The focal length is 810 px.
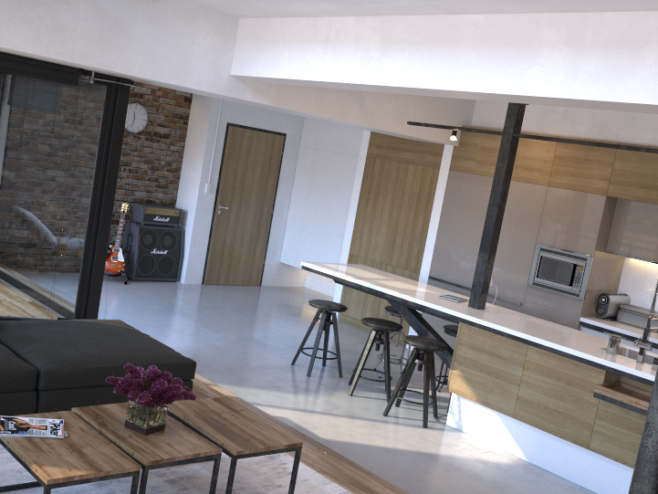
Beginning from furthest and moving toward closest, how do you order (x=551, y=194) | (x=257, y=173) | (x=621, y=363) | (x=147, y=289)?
(x=257, y=173) > (x=147, y=289) > (x=551, y=194) > (x=621, y=363)

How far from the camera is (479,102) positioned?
8.59 metres

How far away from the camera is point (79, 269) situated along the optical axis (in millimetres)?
6532

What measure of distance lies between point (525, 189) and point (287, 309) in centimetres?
339

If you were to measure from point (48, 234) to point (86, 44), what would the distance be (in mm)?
1619

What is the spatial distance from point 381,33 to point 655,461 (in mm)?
4942

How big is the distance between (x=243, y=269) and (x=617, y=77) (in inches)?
292

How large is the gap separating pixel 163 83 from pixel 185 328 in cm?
275

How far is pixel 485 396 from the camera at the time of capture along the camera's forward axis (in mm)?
6086

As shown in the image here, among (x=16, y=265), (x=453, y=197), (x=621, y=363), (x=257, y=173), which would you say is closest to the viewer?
(x=621, y=363)

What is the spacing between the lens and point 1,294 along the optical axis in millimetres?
6295

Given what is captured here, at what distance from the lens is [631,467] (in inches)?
207

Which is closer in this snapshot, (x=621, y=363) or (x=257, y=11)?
(x=621, y=363)

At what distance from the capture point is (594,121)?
25.1 ft

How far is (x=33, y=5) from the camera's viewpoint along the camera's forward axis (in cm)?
530

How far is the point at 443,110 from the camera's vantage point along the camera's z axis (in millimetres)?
8312

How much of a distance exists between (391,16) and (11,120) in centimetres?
300

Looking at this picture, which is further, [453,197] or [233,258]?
[233,258]

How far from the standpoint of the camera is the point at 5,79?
6.04 metres

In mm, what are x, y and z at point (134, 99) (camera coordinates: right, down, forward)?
(-2389, -1816, 9874)

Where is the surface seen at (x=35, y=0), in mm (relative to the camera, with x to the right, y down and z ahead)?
(-1945, -1631, 5299)

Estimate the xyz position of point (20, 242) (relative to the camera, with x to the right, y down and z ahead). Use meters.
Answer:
(-2.43, -0.04, 6.29)

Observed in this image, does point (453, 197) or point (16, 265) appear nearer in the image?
point (16, 265)
